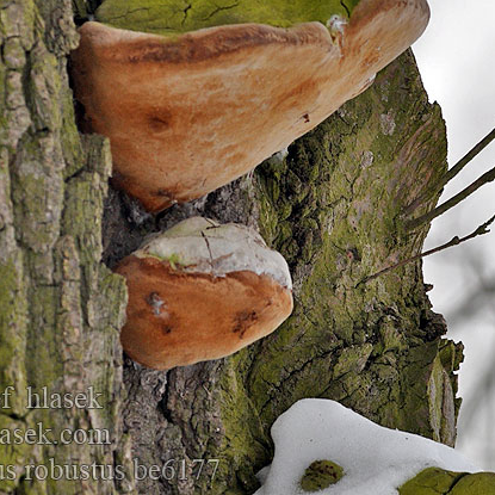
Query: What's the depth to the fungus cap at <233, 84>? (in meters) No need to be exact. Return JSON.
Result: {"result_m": 0.54}
